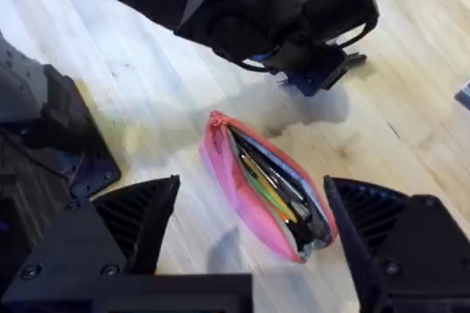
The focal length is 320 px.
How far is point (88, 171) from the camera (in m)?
0.483
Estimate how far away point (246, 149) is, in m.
0.409
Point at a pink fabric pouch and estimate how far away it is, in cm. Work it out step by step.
Position in the image: (255, 209)
Opposite edges: (213, 111), (312, 249)
Span in pixels = sqrt((312 - 213)^2 + (249 - 111)^2) = 170 px
True span: about 21.7 cm
Distance from the camera = focal length * true span / span in pixels = 320 * 21.7 / 170 = 40.8 cm
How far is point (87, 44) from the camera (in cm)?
54.7
